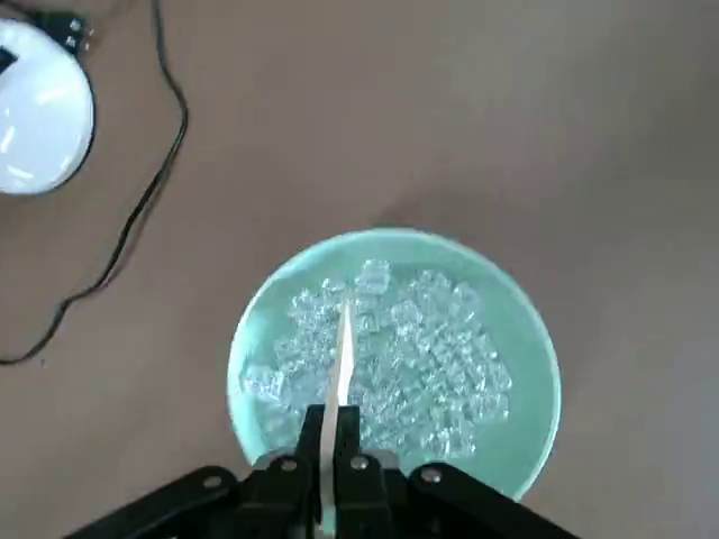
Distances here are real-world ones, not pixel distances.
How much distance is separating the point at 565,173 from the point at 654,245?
0.09m

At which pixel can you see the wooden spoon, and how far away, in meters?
(343, 357), 0.179 meters

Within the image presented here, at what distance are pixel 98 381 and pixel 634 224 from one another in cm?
47.2

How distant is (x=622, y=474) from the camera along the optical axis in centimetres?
34.7

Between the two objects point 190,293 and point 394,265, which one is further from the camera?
point 190,293

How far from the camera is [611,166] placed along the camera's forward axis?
0.32 meters

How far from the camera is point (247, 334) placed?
27.4 centimetres

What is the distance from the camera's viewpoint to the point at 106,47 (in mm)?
357

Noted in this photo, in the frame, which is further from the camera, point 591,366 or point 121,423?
point 121,423

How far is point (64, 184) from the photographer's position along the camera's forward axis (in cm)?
37.6

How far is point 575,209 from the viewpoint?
32.7 centimetres

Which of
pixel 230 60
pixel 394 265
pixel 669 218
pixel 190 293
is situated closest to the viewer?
pixel 394 265

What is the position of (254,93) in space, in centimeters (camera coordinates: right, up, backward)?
(-8.6, 14.3, -34.8)

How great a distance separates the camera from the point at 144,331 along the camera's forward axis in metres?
0.39

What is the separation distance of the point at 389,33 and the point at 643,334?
0.30 m

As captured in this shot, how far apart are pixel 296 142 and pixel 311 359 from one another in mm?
172

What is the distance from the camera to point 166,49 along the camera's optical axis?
353 millimetres

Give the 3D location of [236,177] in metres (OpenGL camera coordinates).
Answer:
(-0.103, 0.077, -0.358)
